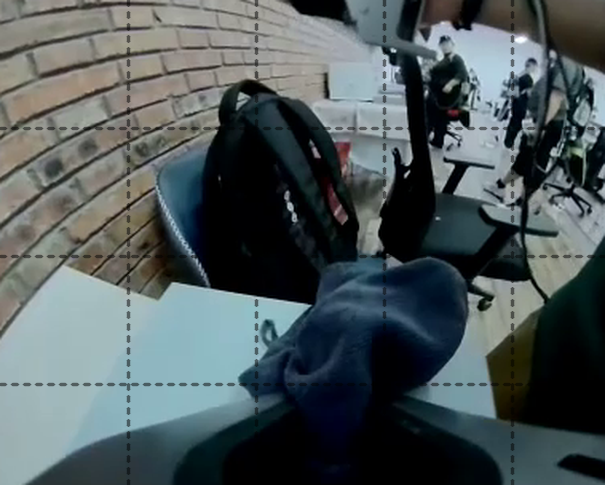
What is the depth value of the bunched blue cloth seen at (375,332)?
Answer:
80 mm.
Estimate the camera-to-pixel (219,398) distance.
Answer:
110 mm.
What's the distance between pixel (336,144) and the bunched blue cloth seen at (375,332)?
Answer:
1488 mm.
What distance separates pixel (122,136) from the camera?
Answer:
428 mm.
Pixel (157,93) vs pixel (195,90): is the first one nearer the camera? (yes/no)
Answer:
Yes.
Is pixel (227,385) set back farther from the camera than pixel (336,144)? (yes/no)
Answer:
No.
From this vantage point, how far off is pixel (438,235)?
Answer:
756 mm.
